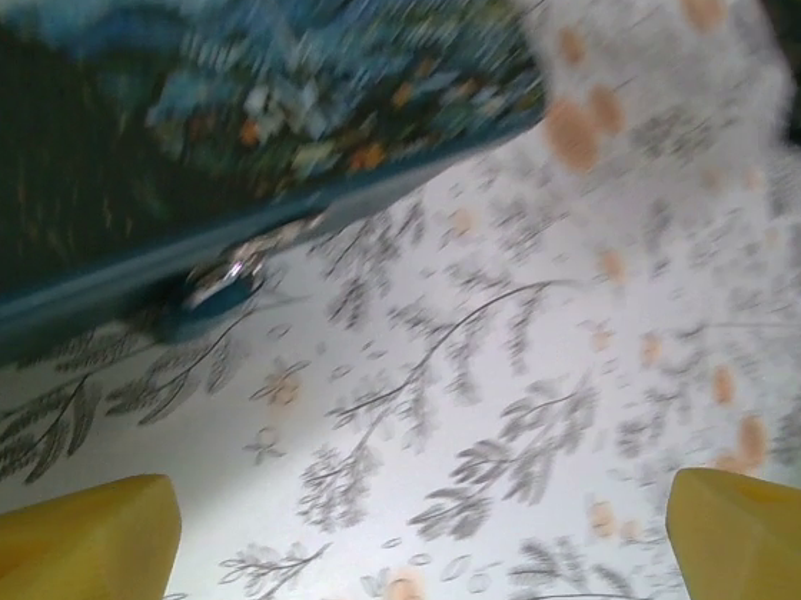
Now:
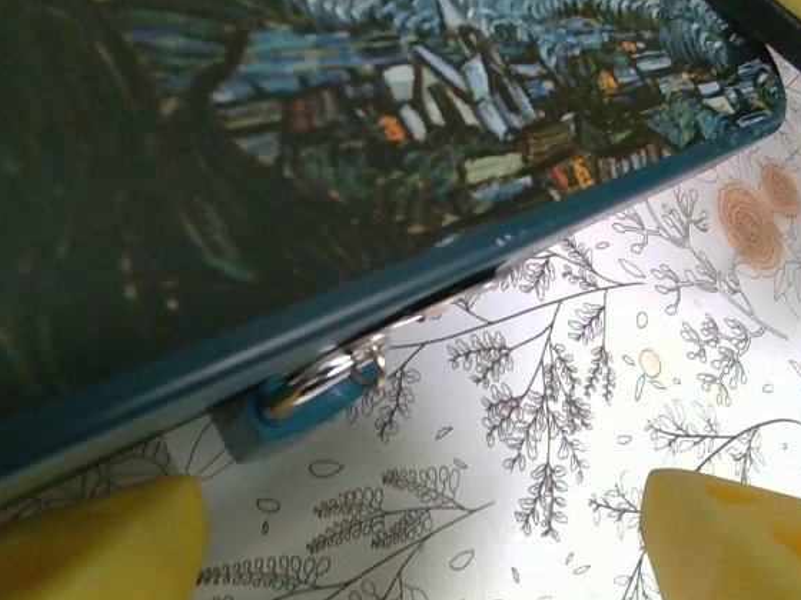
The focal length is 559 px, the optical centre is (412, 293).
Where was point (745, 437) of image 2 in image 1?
[532, 290]
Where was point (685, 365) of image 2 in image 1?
[492, 229]
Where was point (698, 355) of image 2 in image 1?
[504, 223]
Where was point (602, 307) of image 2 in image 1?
hidden
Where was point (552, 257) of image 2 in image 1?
hidden
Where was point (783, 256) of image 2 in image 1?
[597, 163]
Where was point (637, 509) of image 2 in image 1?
[431, 321]
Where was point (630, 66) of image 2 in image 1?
moved
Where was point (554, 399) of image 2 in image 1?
[372, 233]
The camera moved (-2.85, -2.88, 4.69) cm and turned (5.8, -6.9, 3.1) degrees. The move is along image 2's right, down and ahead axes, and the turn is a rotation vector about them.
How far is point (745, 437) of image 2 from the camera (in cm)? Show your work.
In image 1: (532, 290)
Lens distortion: small
Without the rotation = (532, 290) rotated by (-5.8, 6.9, -3.1) degrees = (607, 339)
Disparity in x = 607 - 745 = -138 px
Pixels from centre = 607 - 412 = 195 px
Depth = (focal length * move right - pixels from centre * move ahead) / disparity = (559 * (-2.85) - 195 * 4.69) / (-138) = (-1593.15 - 914.55) / (-138) = -2507.7 / (-138) = 18.2 cm
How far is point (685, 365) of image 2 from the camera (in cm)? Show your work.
In image 1: (492, 229)
Lens distortion: small
Without the rotation = (492, 229) rotated by (-5.8, 6.9, -3.1) degrees = (559, 279)
Disparity in x = 559 - 685 = -126 px
Pixels from centre = 559 - 412 = 147 px
Depth = (focal length * move right - pixels from centre * move ahead) / disparity = (559 * (-2.85) - 147 * 4.69) / (-126) = (-1593.15 - 689.43) / (-126) = -2282.58 / (-126) = 18.1 cm
